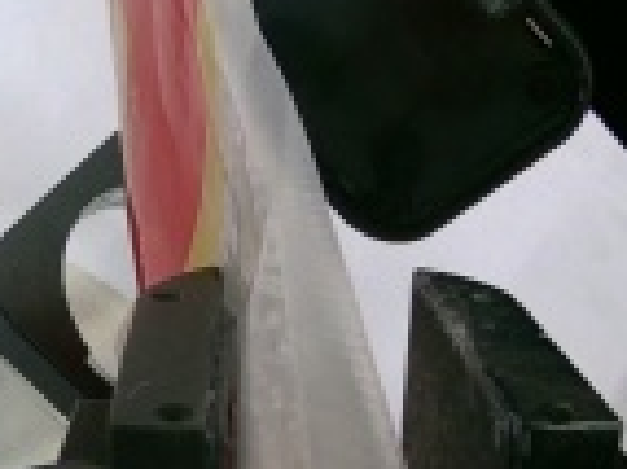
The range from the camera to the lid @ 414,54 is 219mm.
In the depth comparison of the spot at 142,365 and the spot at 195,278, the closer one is the spot at 142,365.
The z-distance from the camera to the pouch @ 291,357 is 92mm.
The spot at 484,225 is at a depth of 415mm.
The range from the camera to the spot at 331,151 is 237mm.
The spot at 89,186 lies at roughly 217mm from the camera.
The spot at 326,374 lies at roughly 91mm from the camera.
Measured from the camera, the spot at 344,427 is 87mm away.
